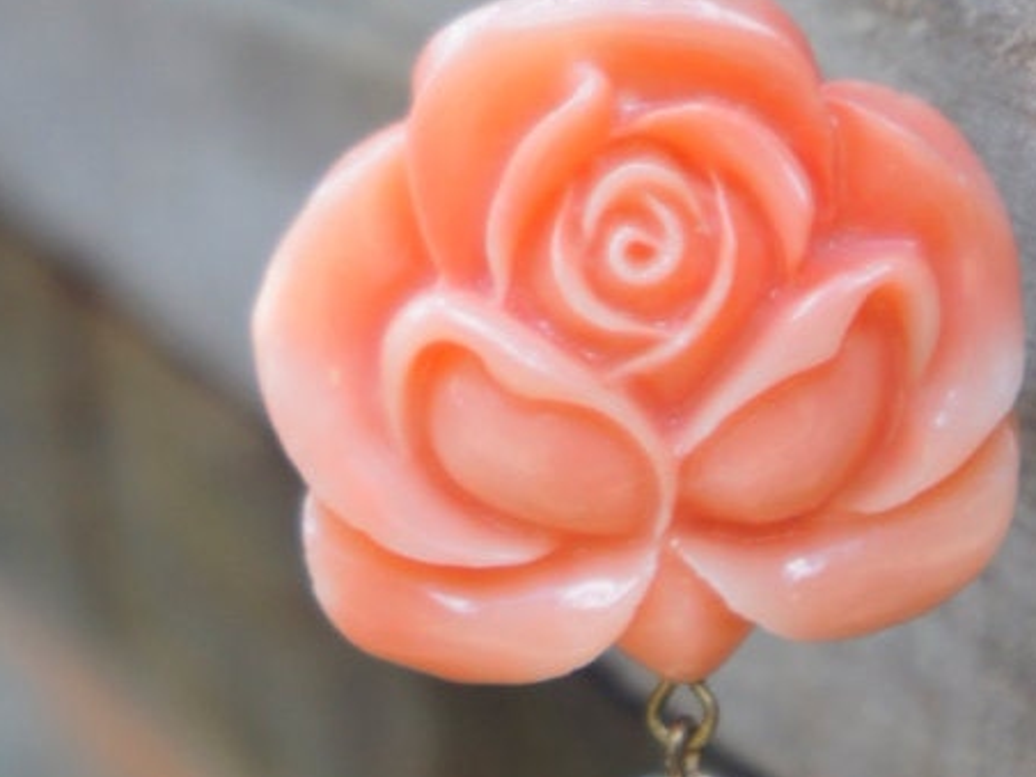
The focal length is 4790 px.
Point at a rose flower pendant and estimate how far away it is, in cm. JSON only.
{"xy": [642, 342], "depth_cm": 24.0}
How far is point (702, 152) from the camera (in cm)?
24.0
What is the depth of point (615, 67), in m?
0.241
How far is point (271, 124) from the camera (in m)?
0.353
